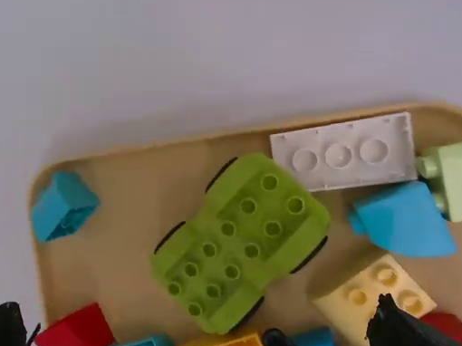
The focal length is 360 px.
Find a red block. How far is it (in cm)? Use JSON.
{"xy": [81, 334], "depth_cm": 22.5}
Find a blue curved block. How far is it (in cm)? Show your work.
Pixel: (401, 219)
Opposite edges: (385, 190), (411, 256)
Apparent size = √((411 − 385)² + (256 − 190)²) = 71 px
Real size ≈ 3.0 cm
Distance = focal length × real size / apparent size = 360 × 3.0 / 71 = 15.2 cm
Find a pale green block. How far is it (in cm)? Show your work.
Pixel: (448, 167)
Opposite edges: (445, 146), (445, 214)
Apparent size = 214 − 146 = 68 px
Real size ≈ 2.9 cm
Distance = focal length × real size / apparent size = 360 × 2.9 / 68 = 15.4 cm
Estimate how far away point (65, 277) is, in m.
0.26
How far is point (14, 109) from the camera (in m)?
0.26
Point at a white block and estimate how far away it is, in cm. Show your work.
Pixel: (365, 151)
Opposite edges: (339, 123), (350, 187)
Apparent size = √((350 − 339)² + (187 − 123)²) = 65 px
Real size ≈ 3.2 cm
Distance = focal length × real size / apparent size = 360 × 3.2 / 65 = 17.7 cm
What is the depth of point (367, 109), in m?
0.18
